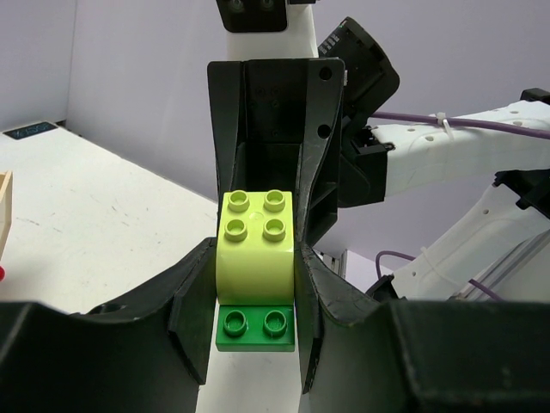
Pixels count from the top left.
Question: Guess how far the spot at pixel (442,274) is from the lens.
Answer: approximately 17.0 inches

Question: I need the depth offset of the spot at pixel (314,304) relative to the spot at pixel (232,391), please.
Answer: approximately -13.5 inches

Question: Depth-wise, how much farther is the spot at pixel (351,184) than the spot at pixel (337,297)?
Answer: approximately 8.7 inches

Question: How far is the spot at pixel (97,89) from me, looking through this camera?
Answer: approximately 30.1 inches

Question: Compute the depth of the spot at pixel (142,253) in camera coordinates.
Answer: approximately 21.7 inches

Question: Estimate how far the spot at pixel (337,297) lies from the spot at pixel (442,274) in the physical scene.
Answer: approximately 16.2 inches

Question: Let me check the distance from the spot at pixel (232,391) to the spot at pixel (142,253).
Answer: approximately 10.2 inches

